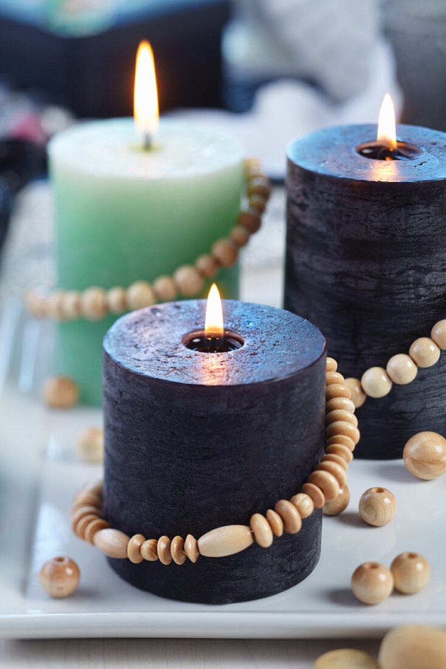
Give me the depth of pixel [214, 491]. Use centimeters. That's 46.5 centimeters.
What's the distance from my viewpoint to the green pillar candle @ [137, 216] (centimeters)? Depth: 58.6 centimeters.
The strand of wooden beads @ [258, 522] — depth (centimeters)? I'd estimate 46.3 centimeters.
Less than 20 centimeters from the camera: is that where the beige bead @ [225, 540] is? No
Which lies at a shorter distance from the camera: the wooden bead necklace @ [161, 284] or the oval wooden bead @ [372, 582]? The oval wooden bead is nearer.
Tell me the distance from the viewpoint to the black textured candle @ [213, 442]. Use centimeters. Roughly 45.9 centimeters.
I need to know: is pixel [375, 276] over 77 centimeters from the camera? No
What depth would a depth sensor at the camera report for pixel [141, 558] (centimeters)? I'd estimate 47.7 centimeters.
